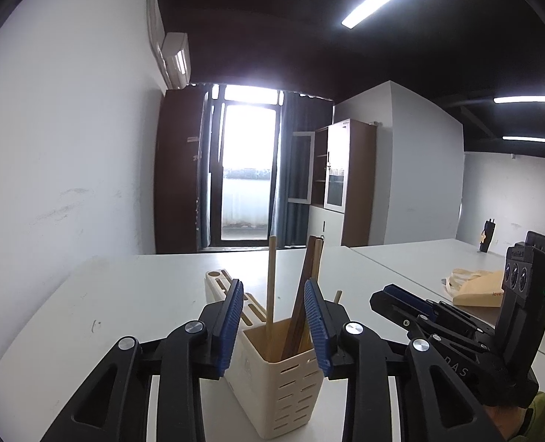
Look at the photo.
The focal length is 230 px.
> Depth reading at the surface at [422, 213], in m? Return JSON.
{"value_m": 2.34}
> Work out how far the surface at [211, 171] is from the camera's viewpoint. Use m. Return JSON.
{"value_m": 3.11}
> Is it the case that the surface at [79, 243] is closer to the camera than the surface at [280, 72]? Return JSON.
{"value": true}
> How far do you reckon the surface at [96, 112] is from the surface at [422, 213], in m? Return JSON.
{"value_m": 3.11}
